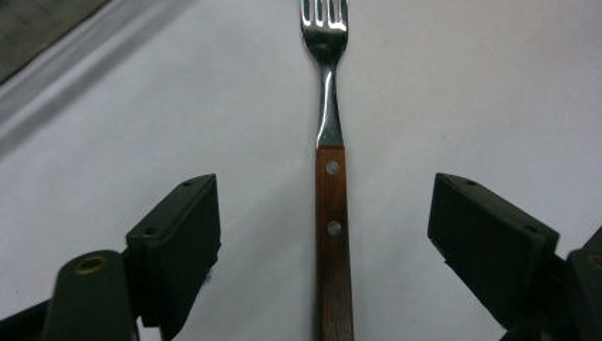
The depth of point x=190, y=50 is 5.9 inches.
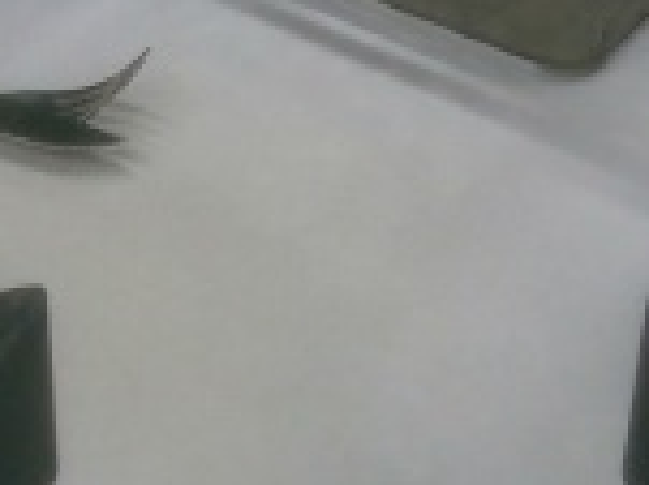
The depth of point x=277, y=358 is 8.6 inches.
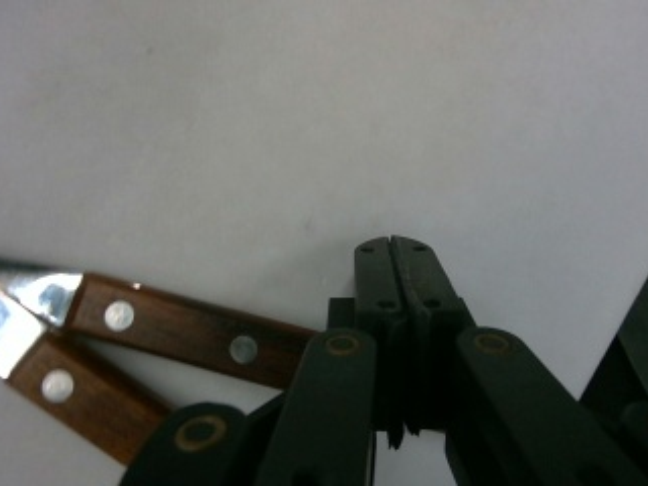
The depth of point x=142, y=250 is 4.2 inches.
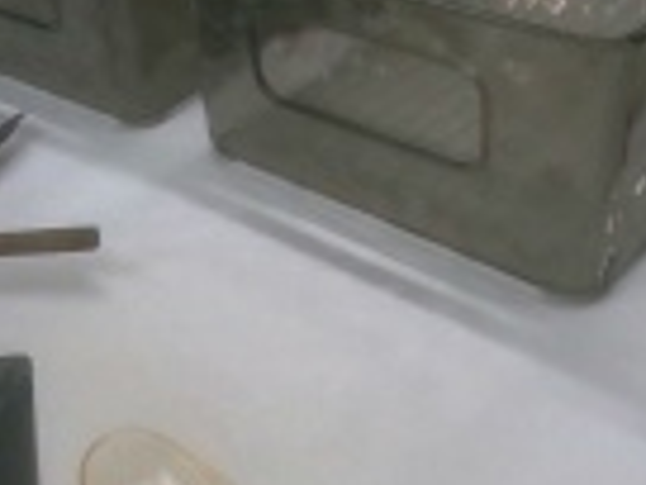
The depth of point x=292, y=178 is 13.4 inches.
